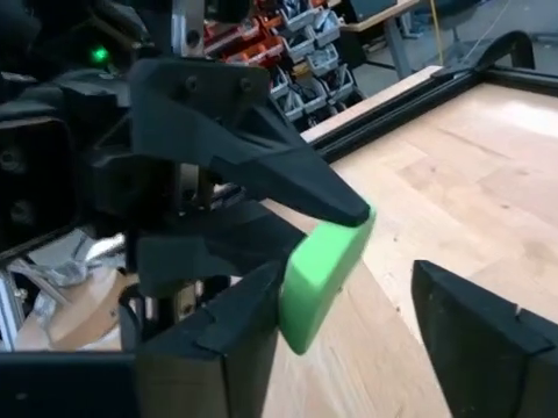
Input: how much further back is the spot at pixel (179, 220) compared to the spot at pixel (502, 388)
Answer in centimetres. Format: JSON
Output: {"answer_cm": 8.9}
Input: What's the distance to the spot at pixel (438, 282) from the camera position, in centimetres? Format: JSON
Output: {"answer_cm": 8.6}
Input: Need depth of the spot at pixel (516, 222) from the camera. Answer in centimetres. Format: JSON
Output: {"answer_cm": 29.7}
